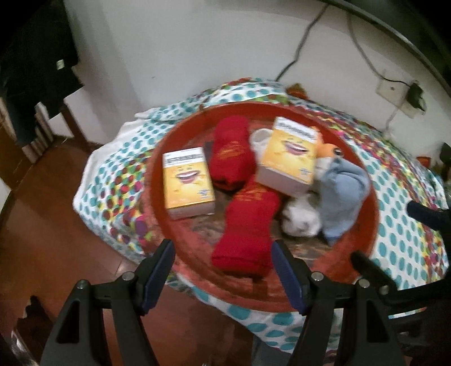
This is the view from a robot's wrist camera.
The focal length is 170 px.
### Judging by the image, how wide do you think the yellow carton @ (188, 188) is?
approximately 5.3 cm

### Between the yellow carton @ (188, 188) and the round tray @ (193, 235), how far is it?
approximately 5.3 cm

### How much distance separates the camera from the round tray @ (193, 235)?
approximately 18.7 cm

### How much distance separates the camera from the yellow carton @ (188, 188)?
approximately 18.6 cm

